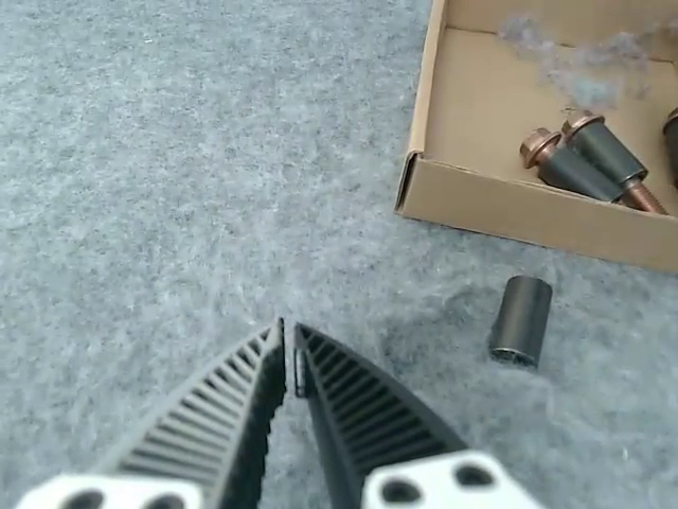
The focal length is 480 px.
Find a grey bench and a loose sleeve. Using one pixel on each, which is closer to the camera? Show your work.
Grey bench: at (160, 159), depth ≈ 22.5 cm
Loose sleeve: at (519, 321), depth ≈ 17.5 cm
Depths: 17.5 < 22.5
Answer: loose sleeve
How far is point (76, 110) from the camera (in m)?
0.244
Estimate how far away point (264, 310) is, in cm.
18.6
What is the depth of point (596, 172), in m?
0.205
